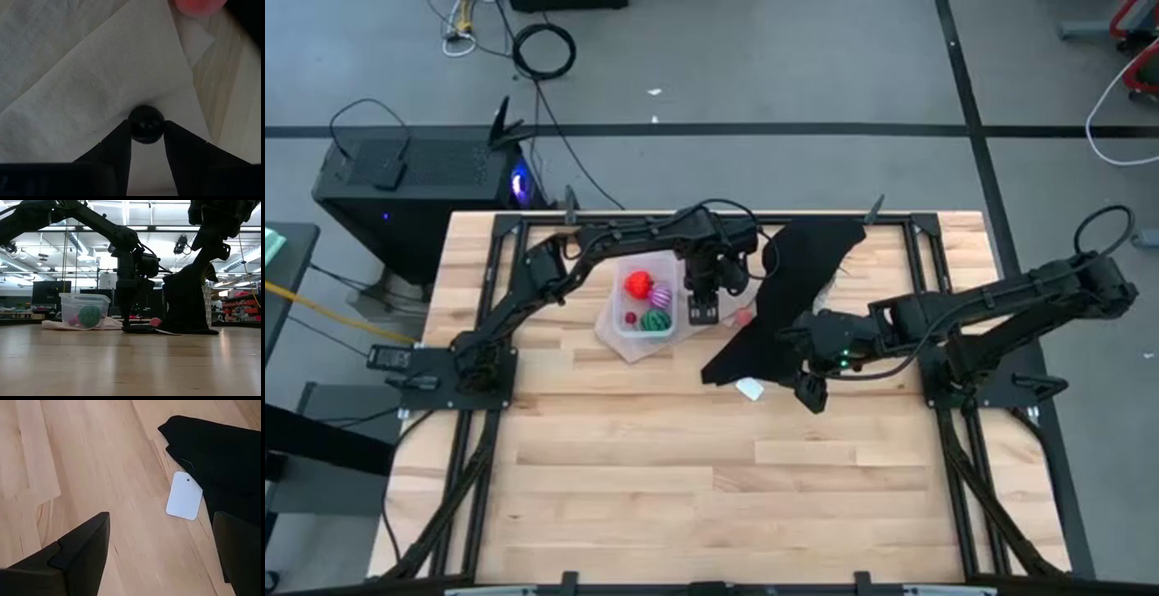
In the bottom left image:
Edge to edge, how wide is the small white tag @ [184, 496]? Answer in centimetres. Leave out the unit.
3.8
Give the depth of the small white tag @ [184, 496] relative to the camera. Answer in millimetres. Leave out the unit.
263
